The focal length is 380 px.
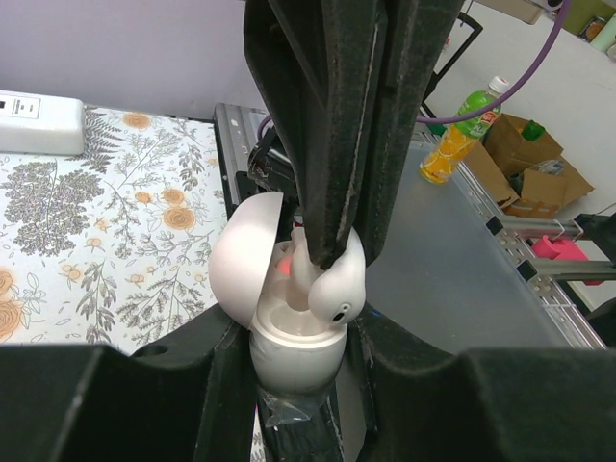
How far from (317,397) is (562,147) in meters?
2.319

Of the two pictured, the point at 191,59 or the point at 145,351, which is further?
the point at 191,59

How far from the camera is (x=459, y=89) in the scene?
97.84 inches

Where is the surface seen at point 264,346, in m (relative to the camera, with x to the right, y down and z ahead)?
(-0.008, 0.025, 0.085)

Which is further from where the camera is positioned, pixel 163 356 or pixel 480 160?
pixel 480 160

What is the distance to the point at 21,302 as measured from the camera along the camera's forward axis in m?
0.360

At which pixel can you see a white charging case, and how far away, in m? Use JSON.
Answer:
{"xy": [299, 351], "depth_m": 0.081}

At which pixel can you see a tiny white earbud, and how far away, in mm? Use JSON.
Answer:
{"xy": [337, 290], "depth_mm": 86}

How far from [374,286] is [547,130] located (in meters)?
2.001

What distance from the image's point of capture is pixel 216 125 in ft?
2.241

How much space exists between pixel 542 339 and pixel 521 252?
18.2cm

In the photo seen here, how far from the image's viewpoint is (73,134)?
484mm

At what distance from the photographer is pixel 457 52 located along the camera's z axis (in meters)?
1.798

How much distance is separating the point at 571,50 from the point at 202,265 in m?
2.257

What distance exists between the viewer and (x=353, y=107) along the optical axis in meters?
0.076

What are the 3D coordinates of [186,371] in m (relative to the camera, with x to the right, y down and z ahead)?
(-0.016, 0.019, 0.051)

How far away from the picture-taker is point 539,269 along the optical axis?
2.157 feet

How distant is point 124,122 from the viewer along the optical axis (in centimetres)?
58.6

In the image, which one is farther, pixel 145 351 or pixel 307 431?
pixel 307 431
